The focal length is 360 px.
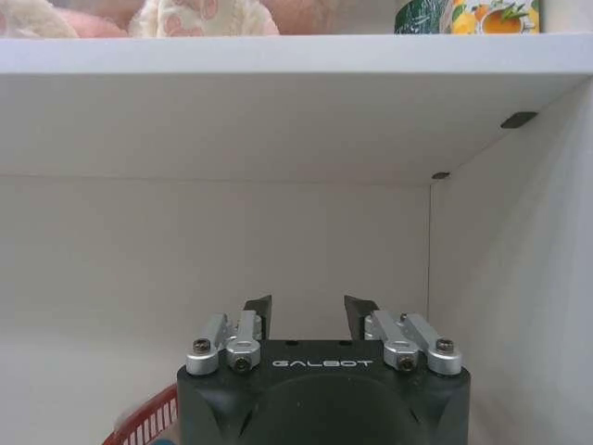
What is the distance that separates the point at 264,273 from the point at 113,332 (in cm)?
18.0

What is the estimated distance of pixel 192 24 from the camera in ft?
0.610

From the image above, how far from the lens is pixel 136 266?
1.304ft

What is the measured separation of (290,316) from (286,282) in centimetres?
3.6

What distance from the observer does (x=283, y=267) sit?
0.383 metres

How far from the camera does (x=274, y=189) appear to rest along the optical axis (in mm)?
387

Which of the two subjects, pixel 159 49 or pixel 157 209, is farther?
pixel 157 209

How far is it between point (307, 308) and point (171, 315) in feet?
0.481

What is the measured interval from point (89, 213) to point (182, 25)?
29.2cm

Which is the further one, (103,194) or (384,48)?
(103,194)

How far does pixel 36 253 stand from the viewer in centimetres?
41.1

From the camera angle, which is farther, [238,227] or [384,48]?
[238,227]

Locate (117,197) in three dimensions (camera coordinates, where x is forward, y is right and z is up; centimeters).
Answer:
(40.3, -19.5, 3.2)

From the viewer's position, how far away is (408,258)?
37.1cm

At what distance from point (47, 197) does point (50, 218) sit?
25 millimetres

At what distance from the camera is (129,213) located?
401 millimetres

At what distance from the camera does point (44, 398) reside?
1.318 feet

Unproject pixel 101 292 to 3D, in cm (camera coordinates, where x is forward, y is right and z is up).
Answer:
(40.0, -21.1, -7.4)

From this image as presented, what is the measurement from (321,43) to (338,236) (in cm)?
24.5

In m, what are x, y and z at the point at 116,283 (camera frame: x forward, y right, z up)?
(0.399, -0.194, -0.063)

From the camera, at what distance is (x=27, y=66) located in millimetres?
167
